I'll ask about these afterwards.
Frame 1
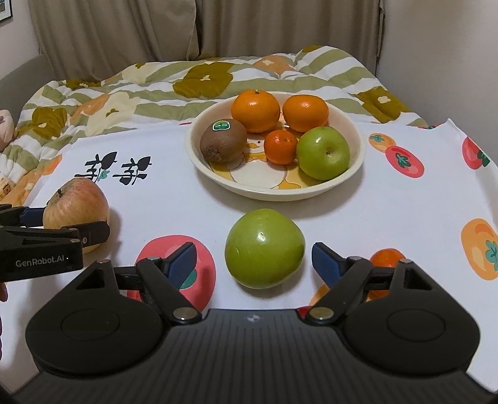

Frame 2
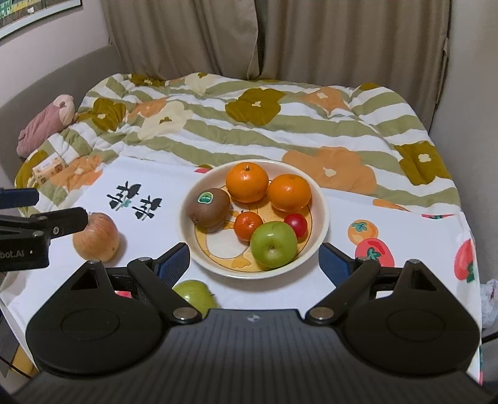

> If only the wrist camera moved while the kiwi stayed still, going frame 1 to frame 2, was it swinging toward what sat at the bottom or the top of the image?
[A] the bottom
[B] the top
B
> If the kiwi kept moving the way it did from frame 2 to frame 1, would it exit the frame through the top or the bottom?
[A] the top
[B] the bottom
A
